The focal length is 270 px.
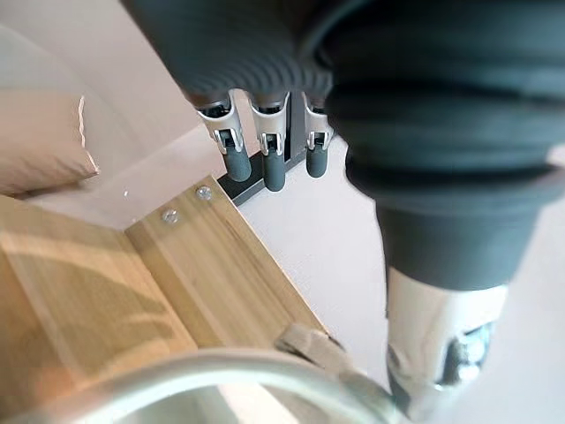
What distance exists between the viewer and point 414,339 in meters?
0.07

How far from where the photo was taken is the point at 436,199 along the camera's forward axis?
0.05 meters

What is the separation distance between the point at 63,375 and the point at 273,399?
6.7 cm

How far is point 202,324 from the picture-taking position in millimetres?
159

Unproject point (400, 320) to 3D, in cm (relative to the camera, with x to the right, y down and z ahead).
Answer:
(2.7, 2.5, 6.6)

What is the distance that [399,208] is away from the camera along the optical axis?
5.0 centimetres

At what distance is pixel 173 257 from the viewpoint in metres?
0.17

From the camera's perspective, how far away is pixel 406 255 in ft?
0.17

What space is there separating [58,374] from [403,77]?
111 millimetres

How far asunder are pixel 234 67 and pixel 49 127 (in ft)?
2.62

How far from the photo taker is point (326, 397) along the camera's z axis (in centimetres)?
11.9

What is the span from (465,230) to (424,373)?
4.7 centimetres

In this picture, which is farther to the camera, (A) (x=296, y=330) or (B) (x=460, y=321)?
(A) (x=296, y=330)

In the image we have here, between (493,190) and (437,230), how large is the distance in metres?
0.01

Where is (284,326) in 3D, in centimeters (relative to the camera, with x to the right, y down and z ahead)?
(-0.3, 6.5, 16.3)

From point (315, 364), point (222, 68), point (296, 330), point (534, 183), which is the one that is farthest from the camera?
point (296, 330)

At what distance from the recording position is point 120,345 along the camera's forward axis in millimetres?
103

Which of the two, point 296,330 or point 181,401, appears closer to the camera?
point 181,401

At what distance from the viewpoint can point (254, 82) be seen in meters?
0.07

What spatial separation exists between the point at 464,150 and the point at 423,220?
13mm

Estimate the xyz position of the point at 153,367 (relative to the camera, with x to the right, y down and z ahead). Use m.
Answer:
(-0.048, 0.052, 0.093)

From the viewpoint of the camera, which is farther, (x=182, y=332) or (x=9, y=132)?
(x=9, y=132)

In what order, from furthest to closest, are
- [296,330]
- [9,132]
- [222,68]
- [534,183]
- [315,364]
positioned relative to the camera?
1. [9,132]
2. [296,330]
3. [315,364]
4. [222,68]
5. [534,183]
